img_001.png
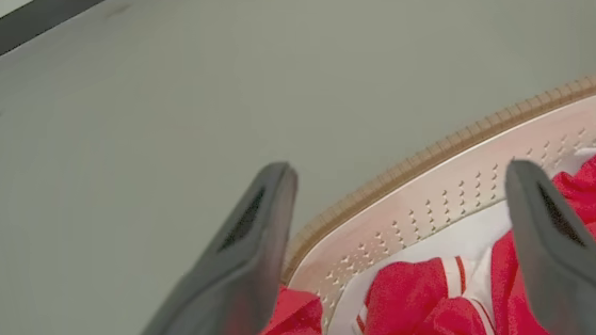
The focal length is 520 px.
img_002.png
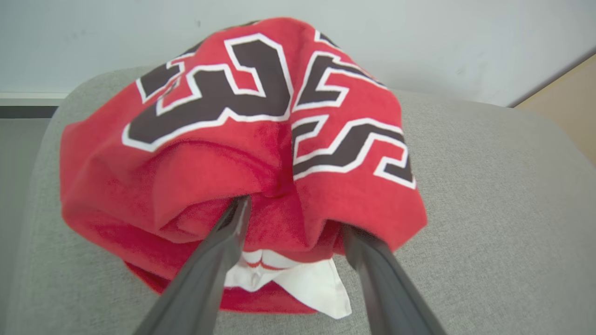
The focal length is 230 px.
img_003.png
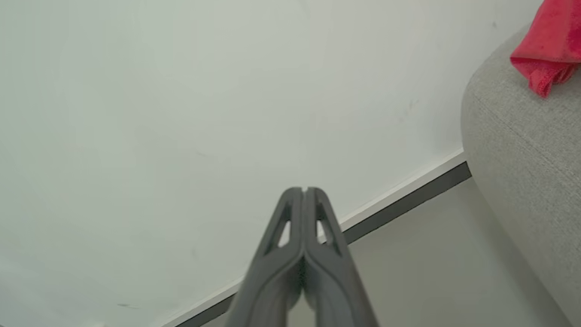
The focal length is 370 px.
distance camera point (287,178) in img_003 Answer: about 75.3 cm
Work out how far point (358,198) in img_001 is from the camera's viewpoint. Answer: about 29.8 cm
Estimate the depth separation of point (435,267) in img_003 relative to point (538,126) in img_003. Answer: about 36.3 cm
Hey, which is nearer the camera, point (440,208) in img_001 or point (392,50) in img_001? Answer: point (440,208) in img_001
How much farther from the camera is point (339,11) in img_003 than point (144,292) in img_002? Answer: 44.4 cm
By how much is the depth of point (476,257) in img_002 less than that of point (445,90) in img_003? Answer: 45.8 cm
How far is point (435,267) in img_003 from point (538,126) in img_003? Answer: about 42.9 cm
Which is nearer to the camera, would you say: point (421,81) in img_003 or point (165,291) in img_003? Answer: point (421,81) in img_003
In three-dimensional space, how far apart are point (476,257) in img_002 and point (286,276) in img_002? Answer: about 17.9 cm
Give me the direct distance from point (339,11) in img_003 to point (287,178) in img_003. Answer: about 32.9 cm
